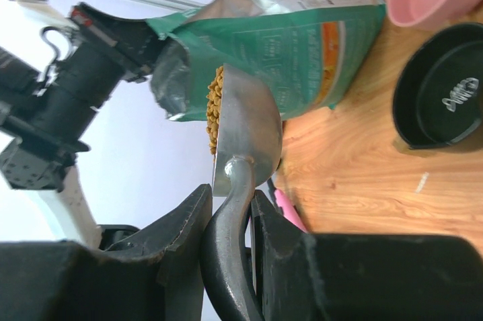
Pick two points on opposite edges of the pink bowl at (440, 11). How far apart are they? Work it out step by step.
True size ≈ 8.9 cm
Edges: (388, 14), (465, 14)
Size in pixels = 465 − 388 = 77 px
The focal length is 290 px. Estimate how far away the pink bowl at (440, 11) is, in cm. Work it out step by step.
Depth = focal length × true size ÷ size in pixels = 290 × 8.9 ÷ 77 = 33.5 cm
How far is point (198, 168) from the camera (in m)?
0.908
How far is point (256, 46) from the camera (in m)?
0.383
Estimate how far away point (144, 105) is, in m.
0.893
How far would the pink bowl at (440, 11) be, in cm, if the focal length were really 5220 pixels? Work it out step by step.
Depth = focal length × true size ÷ size in pixels = 5220 × 8.9 ÷ 77 = 603.4 cm
